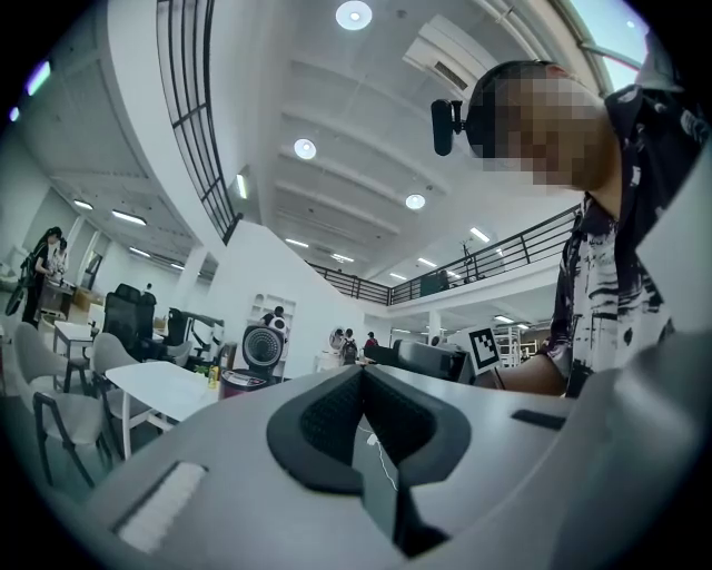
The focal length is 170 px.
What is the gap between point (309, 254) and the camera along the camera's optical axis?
364.38 inches

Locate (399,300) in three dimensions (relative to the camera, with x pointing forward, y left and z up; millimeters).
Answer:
(6612, -1646, -691)

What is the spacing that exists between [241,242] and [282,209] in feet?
12.71

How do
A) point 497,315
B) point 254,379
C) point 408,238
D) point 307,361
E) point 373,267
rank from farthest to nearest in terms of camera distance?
1. point 373,267
2. point 408,238
3. point 497,315
4. point 307,361
5. point 254,379

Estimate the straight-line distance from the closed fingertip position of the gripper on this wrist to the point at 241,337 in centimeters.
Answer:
412.0

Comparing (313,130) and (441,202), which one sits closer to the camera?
(313,130)

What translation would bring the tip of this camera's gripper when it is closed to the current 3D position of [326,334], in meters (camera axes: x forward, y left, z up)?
(3.969, 0.819, -1.247)

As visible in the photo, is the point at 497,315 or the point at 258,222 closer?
the point at 497,315

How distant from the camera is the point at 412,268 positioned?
28.601ft

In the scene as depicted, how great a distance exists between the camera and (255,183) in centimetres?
418.2

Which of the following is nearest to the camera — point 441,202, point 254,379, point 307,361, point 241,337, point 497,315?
point 254,379

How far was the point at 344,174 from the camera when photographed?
507.1cm

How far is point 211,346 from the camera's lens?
2.45m

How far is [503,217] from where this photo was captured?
134.89 inches

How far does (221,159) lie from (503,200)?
6.69 meters

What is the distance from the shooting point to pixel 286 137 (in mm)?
3939

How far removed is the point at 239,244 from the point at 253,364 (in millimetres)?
3971

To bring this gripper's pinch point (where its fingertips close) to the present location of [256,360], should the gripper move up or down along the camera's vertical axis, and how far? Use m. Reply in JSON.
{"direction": "down", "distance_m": 0.428}

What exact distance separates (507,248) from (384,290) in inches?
187.67

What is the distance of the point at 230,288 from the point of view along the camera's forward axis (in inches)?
130.80

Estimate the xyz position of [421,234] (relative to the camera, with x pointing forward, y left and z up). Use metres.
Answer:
(6.254, -2.441, 1.906)

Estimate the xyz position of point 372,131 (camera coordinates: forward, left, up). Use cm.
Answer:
(363.1, -35.6, 406.9)

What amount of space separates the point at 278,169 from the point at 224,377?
22.125 feet

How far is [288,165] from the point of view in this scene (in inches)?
193.55

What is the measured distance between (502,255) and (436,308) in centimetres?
220.1

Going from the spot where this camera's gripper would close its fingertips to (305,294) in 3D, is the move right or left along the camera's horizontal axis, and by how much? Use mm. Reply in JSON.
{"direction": "left", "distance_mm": 1342}

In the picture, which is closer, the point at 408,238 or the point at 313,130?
the point at 313,130
